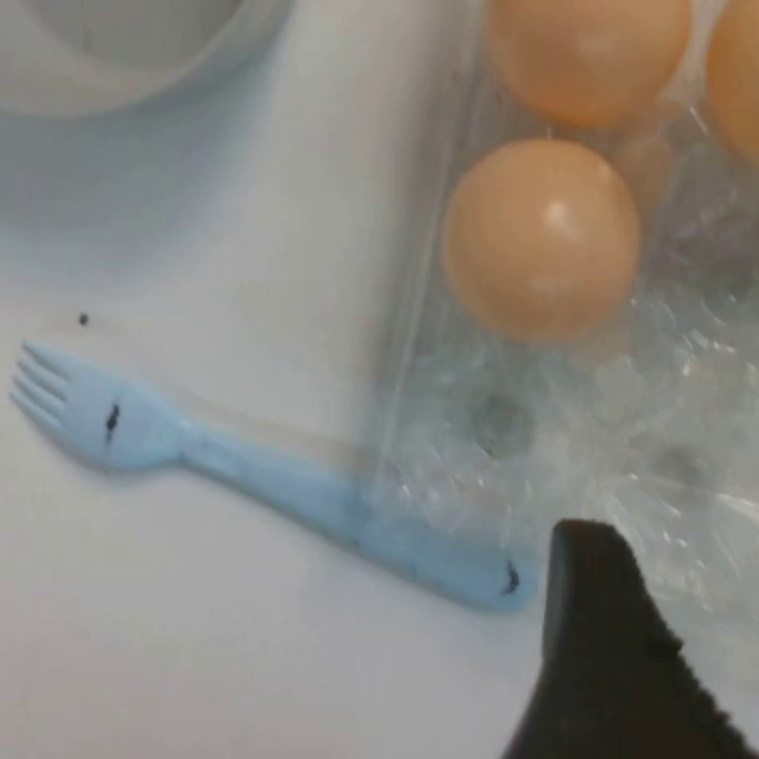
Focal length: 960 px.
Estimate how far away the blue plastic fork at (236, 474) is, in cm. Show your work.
Physical size ~ 16.3 cm
Endpoints: (14, 380), (528, 599)
Apparent size = sqrt((528 - 14)**2 + (599 - 380)**2) = 559 px
Depth = focal length * physical size / apparent size = 960 * 16.3 / 559 = 28.0 cm
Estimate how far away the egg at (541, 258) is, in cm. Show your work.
Physical size ~ 4.3 cm
Endpoints: (541, 139), (541, 340)
Apparent size = 340 - 139 = 201 px
Depth = focal length * physical size / apparent size = 960 * 4.3 / 201 = 20.5 cm
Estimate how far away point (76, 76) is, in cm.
26.5
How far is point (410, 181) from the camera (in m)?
0.256
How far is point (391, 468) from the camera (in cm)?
26.9
